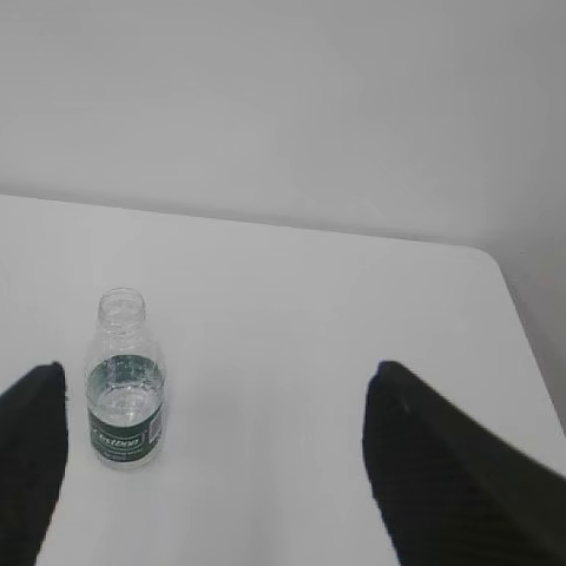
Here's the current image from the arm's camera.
The span of the bottle at 125,374 from edge to edge is 54 mm.
